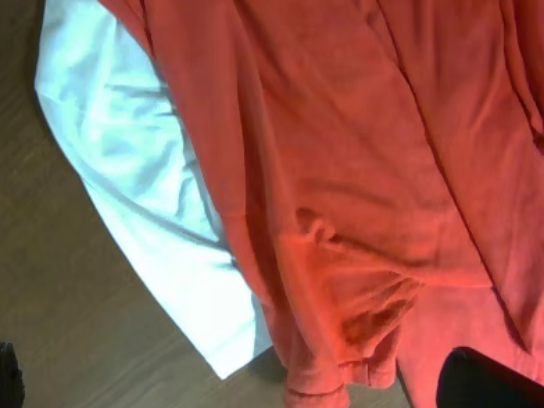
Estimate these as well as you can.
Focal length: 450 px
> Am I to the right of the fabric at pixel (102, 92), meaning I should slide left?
yes
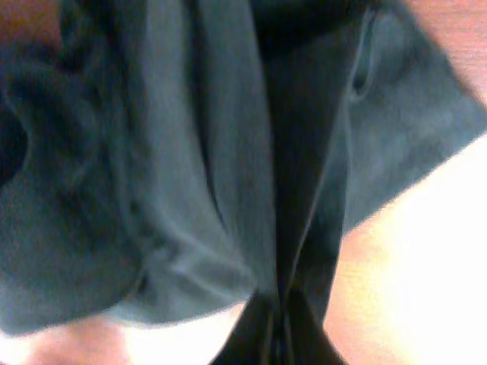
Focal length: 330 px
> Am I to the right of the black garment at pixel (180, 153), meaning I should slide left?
yes
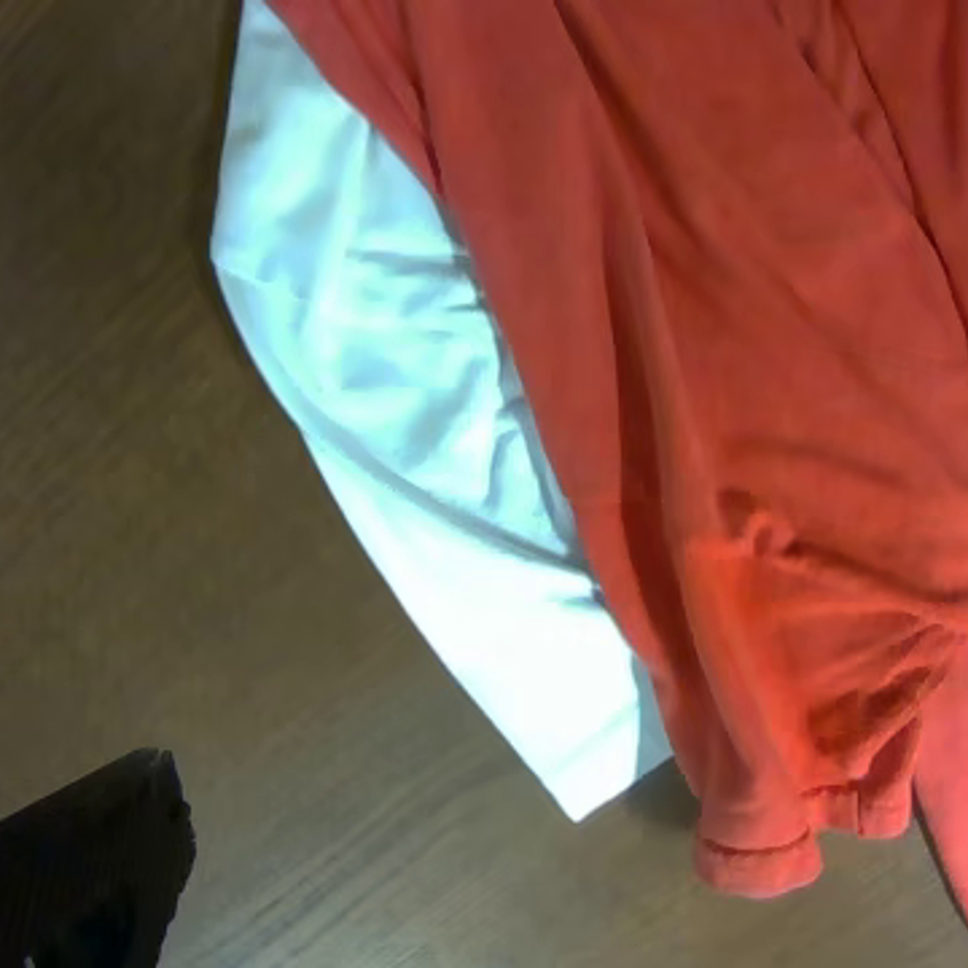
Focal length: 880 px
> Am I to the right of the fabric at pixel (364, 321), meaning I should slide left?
yes
